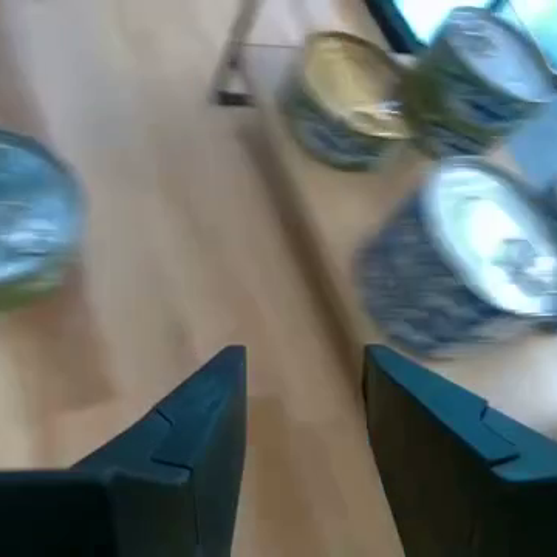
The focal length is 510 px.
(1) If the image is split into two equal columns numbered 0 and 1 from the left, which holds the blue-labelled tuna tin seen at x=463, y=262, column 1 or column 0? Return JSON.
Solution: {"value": "column 1"}
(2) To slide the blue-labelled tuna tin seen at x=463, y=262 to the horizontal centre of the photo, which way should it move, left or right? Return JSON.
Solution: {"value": "left"}
